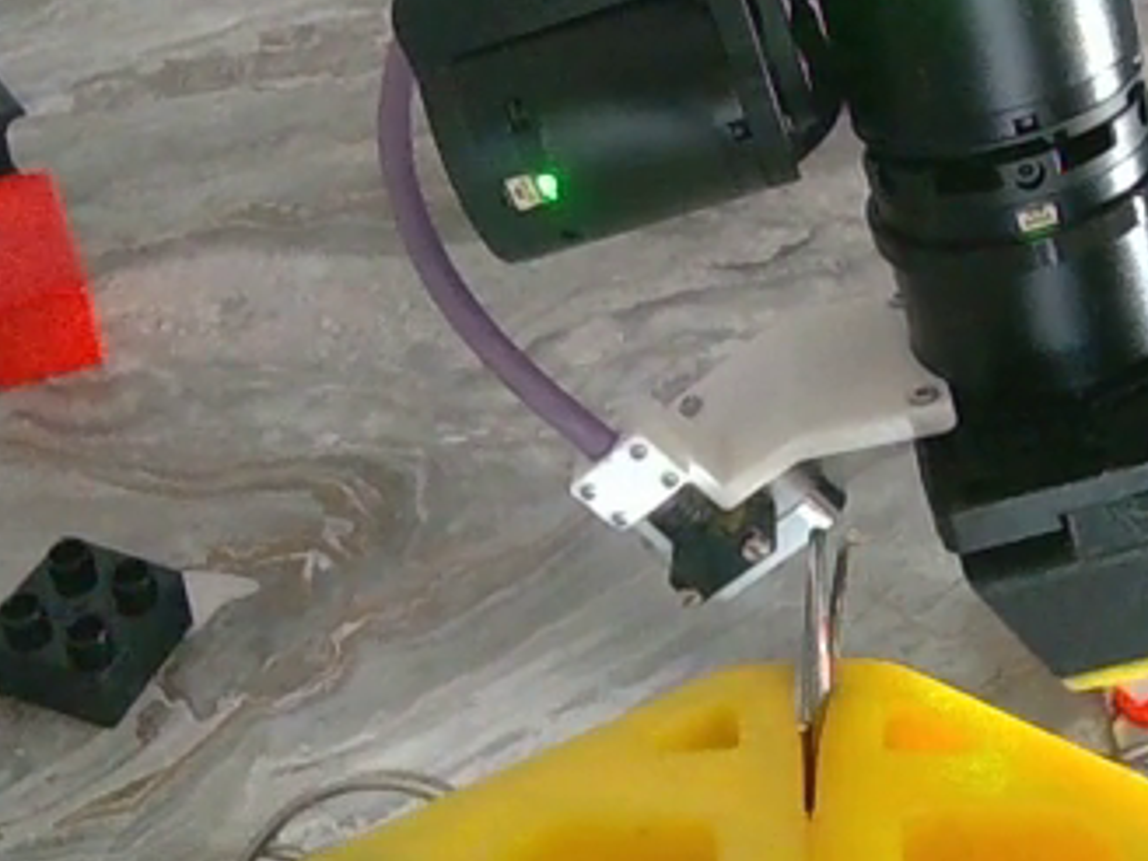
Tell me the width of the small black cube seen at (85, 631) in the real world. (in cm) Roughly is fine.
3 centimeters.
